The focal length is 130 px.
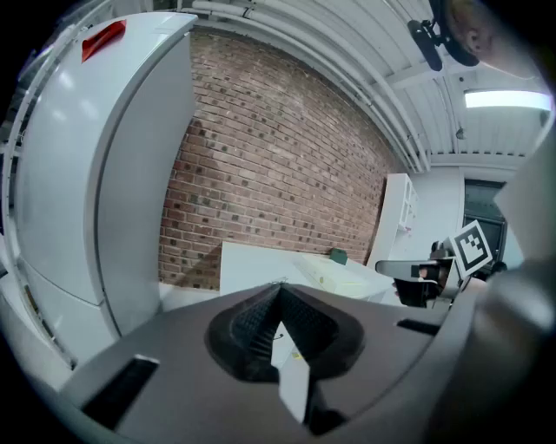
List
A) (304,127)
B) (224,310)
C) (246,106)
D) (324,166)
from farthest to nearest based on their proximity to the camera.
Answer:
(324,166), (304,127), (246,106), (224,310)

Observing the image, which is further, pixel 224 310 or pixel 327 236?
pixel 327 236

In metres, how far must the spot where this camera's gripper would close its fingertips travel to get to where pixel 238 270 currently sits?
0.466

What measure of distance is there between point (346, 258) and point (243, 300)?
43.33 inches

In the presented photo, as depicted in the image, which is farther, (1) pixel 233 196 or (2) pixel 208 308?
(1) pixel 233 196

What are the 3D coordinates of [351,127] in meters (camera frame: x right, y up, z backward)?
(0.771, 1.026, -1.126)

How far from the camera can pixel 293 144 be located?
2.965 feet

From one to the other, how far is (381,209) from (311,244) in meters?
1.332

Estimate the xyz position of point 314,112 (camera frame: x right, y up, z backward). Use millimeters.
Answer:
(306, 959, -925)

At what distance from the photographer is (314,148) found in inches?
38.68

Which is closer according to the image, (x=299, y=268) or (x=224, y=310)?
(x=224, y=310)

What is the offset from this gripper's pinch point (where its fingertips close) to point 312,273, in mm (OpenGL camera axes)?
(156, -209, -518)

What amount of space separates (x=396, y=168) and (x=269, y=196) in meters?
2.336

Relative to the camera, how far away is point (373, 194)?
4.747 feet

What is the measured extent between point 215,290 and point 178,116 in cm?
108.6

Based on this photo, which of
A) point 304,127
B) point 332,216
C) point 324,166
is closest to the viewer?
point 304,127

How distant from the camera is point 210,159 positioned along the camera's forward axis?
70.6 centimetres

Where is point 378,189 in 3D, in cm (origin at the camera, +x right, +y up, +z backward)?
(132.3, 43.8, -149.5)

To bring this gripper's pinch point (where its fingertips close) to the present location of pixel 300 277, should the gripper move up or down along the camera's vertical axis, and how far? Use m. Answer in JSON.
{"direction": "down", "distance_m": 0.217}

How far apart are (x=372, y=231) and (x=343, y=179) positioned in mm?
937

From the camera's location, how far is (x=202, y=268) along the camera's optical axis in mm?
794

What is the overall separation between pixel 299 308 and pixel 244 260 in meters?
0.604

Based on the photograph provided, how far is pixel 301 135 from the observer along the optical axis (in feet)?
3.013

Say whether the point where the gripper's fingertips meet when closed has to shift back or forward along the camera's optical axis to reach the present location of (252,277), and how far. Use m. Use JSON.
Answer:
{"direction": "forward", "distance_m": 0.386}

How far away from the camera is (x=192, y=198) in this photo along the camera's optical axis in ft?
2.309

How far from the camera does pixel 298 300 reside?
7.7cm

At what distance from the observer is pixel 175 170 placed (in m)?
0.630
